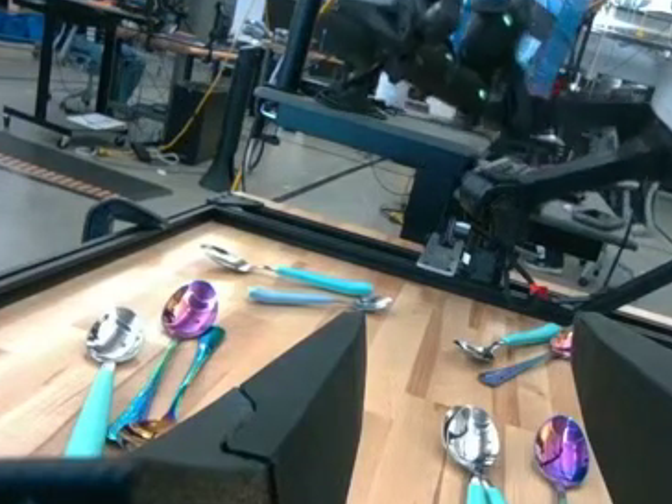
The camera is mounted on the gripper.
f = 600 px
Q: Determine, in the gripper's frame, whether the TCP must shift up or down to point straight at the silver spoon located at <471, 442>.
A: Down
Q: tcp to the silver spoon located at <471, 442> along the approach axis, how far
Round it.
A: 26 cm
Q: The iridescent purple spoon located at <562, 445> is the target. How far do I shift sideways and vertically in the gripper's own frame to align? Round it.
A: Right by 10 cm, down by 25 cm
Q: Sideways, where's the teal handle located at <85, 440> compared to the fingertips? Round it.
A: Left by 20 cm
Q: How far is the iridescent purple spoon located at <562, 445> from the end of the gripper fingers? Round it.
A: 39 cm
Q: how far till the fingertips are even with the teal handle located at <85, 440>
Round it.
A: 18 cm
